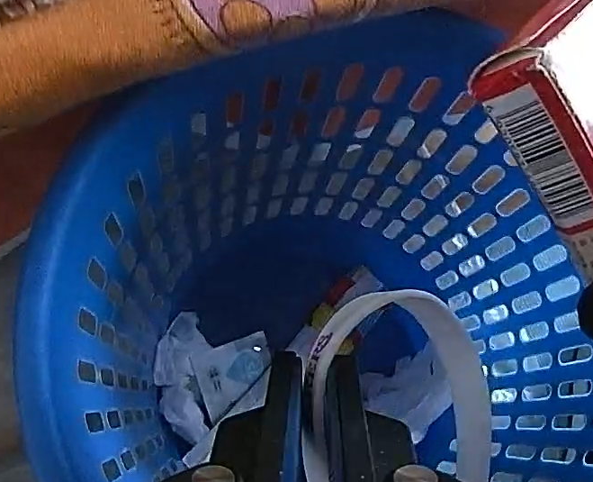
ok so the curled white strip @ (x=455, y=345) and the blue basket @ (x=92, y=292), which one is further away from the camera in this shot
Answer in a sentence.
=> The blue basket is the more distant one.
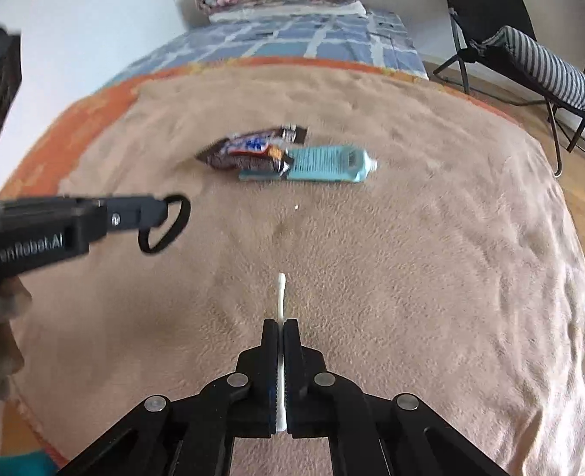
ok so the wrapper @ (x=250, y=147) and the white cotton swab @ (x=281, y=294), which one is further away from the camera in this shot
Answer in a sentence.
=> The wrapper is the more distant one.
